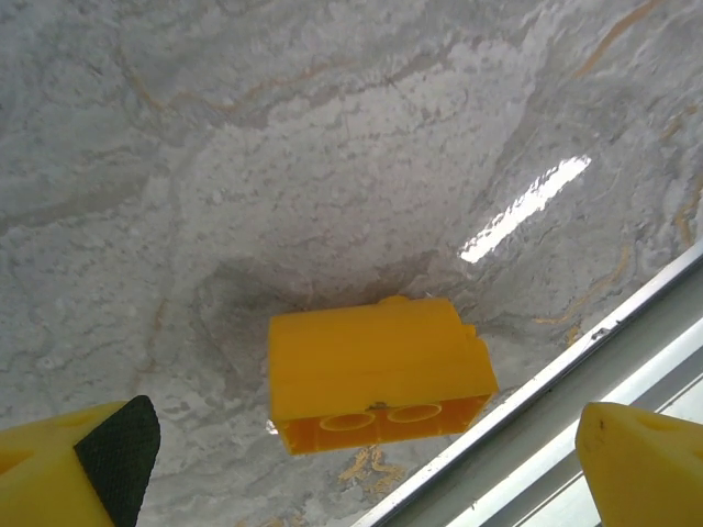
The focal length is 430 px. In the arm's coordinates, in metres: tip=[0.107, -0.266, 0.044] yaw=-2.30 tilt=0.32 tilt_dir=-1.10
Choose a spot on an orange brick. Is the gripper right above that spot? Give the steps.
Orange brick: at (379, 373)
Spot straight below the gripper: (358, 408)
Gap right in the picture ≈ 0.003 m
Gap up in the picture ≈ 0.011 m
Picture right, in the arm's axes = (cos(yaw), sin(yaw)) = (cos(-2.30), sin(-2.30)) = (-0.666, -0.746)
Picture up, in the arm's axes = (-sin(yaw), cos(yaw)) = (0.746, -0.666)
Move = gap right * picture right + gap up * picture up = 0.003 * (-0.666, -0.746) + 0.011 * (0.746, -0.666) = (0.006, -0.010) m
Target = tip + move = (0.107, -0.266) + (0.006, -0.010) = (0.113, -0.276) m
Distance to move = sqrt(0.006^2 + (-0.010)^2) = 0.012 m
Lined up (within 0.02 m)? 0.012 < 0.02, so yes
